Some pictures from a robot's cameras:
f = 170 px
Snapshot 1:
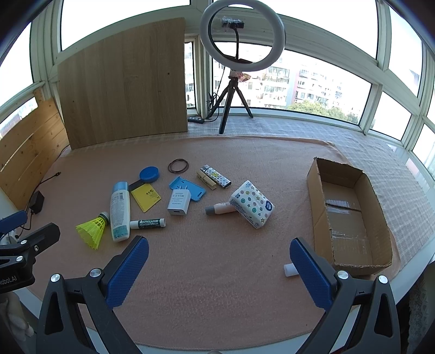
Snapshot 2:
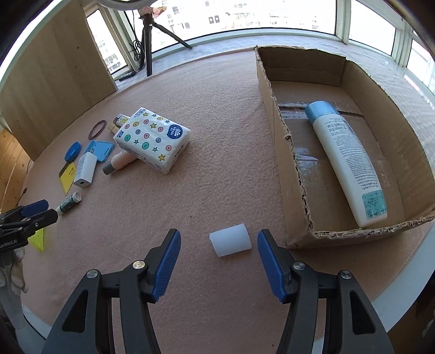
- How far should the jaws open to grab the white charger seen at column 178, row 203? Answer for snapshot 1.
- 0.04 m
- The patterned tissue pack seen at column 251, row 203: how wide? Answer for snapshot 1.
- 0.08 m
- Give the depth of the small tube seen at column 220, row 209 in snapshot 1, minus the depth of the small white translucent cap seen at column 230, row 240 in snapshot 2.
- 0.18 m
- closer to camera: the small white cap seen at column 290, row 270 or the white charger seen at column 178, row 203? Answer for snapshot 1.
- the small white cap
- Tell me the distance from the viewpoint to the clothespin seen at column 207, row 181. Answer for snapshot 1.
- 0.36 m
